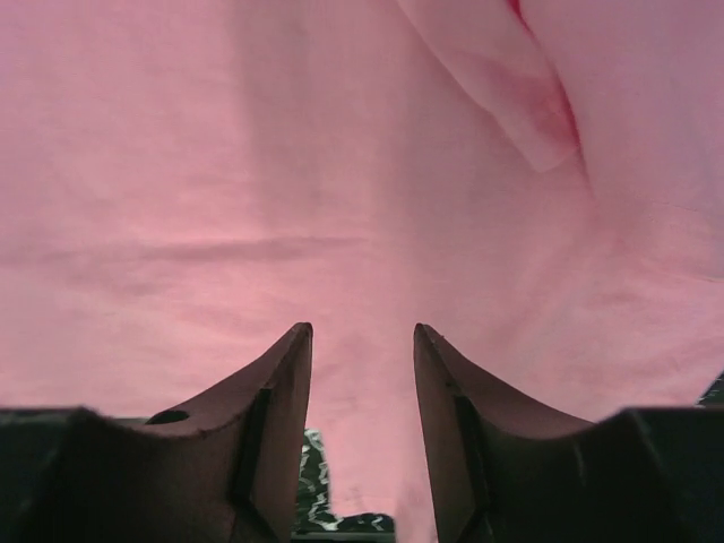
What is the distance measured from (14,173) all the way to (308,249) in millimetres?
125

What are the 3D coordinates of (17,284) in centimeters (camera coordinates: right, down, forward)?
(-16.8, 0.4, 21.1)

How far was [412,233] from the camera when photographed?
19.0 cm

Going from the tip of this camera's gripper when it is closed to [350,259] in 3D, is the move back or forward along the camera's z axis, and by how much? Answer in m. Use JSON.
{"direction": "forward", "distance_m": 0.050}

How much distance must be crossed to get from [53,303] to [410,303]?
0.175m

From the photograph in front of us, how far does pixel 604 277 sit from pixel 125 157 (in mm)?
212

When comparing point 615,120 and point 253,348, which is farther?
point 253,348

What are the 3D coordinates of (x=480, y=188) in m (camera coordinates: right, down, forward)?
(0.046, -0.035, 0.177)

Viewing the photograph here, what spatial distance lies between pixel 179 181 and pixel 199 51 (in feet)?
0.170

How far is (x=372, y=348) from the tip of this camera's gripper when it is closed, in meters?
0.081

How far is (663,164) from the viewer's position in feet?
0.546

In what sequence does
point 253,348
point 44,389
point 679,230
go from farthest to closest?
1. point 44,389
2. point 253,348
3. point 679,230

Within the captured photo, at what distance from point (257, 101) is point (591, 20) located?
0.376ft

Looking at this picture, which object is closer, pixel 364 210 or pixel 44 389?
pixel 364 210

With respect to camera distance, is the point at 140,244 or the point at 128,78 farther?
the point at 140,244

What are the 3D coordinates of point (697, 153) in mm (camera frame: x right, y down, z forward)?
(124, -46, 164)

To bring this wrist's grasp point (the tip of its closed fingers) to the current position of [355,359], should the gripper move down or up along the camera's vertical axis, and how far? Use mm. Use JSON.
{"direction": "down", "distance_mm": 24}

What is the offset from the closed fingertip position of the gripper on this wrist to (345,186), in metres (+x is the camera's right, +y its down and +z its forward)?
(-0.007, -0.056, 0.031)

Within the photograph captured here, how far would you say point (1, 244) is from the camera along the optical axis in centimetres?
19.9

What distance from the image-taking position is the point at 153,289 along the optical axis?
210 millimetres

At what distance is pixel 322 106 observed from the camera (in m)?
0.163

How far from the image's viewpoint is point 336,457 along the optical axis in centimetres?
28.4

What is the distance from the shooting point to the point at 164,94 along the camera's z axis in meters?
0.162

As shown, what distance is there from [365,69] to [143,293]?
0.479ft

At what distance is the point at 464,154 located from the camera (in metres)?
0.170

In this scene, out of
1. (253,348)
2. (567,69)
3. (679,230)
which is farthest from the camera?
(253,348)

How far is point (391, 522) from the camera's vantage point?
0.331 meters
